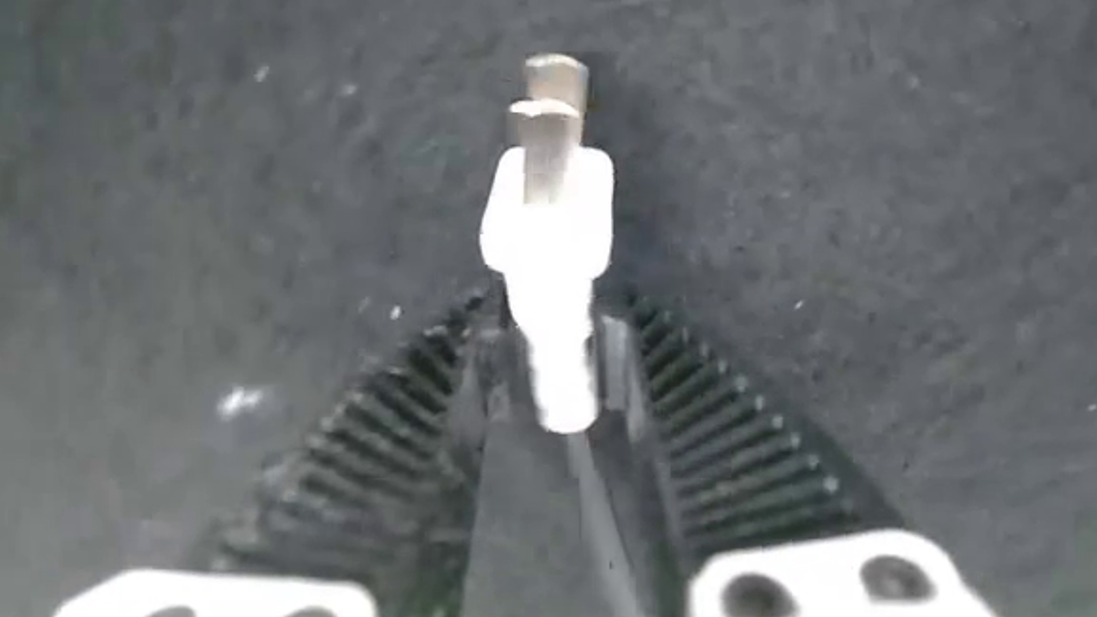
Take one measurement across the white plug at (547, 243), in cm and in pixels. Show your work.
Real size ~ 1.6 cm
Endpoints: (480, 241), (609, 246)
Size in the image = sqrt((609 - 480)**2 + (246 - 241)**2) = 129 px
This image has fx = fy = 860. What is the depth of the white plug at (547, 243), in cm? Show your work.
Depth = focal length * real size / size in the image = 860 * 1.6 / 129 = 10.7 cm
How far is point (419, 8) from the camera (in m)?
0.10
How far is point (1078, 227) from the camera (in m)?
0.12
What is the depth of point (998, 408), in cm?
13.2
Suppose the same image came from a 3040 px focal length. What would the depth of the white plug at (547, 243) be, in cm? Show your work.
Depth = focal length * real size / size in the image = 3040 * 1.6 / 129 = 37.7 cm
